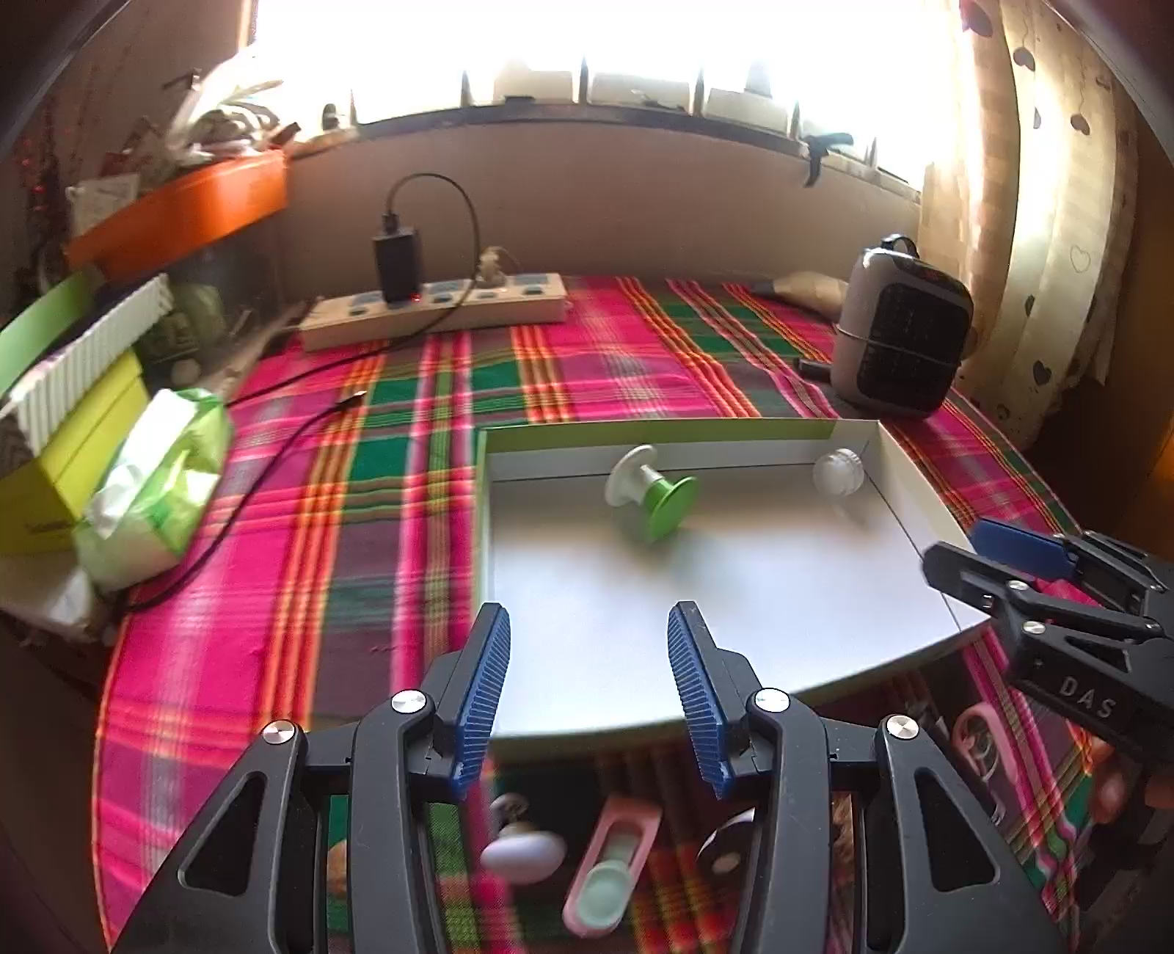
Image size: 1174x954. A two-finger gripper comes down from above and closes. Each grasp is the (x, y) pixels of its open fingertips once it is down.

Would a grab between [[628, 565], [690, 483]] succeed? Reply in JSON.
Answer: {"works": true}

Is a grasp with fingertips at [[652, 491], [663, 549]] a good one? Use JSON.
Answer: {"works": false, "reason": "finger_hits_object"}

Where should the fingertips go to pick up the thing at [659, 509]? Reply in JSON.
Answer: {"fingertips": [[619, 552], [700, 491]]}

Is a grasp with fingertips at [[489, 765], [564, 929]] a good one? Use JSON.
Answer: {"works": false, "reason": "blocked"}

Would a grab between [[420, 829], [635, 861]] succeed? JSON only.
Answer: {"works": true}

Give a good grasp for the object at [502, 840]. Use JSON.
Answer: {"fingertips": [[455, 831], [597, 842]]}

